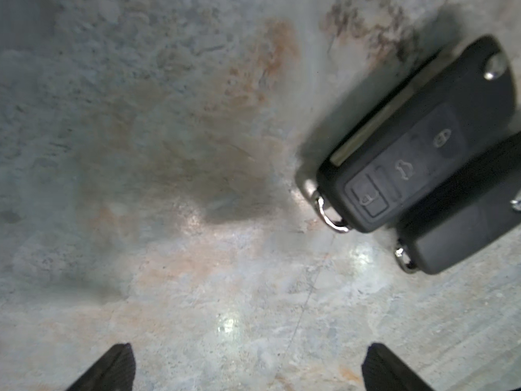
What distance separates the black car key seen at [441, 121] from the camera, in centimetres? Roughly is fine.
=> Around 8 cm.
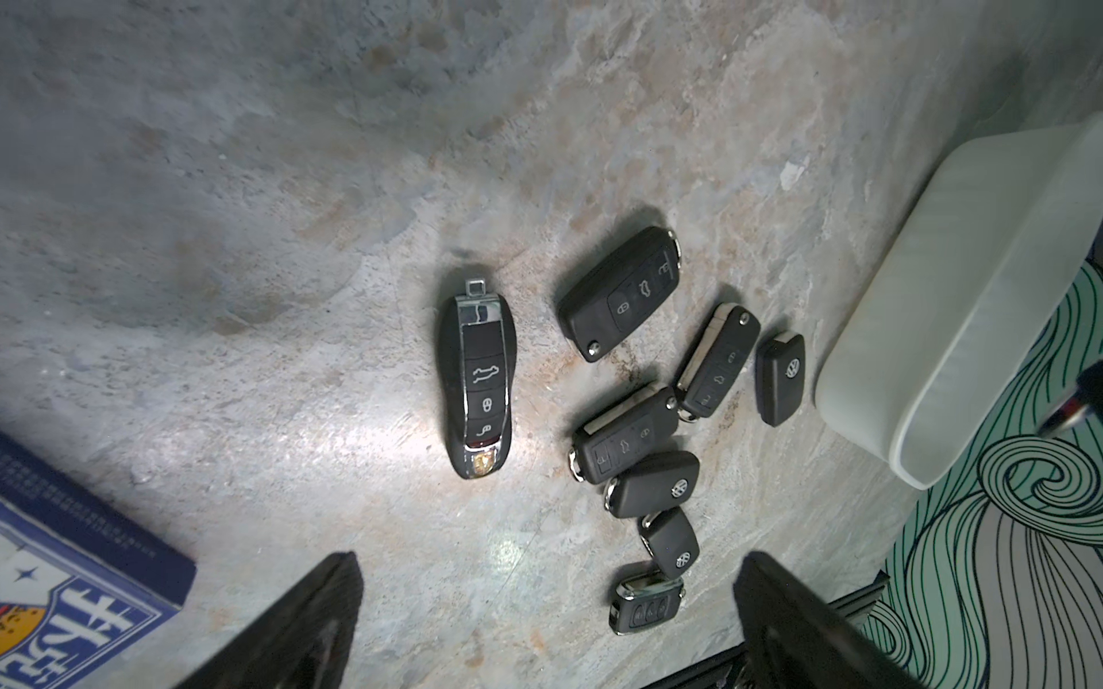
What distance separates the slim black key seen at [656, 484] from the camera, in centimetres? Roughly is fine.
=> Around 23 cm.
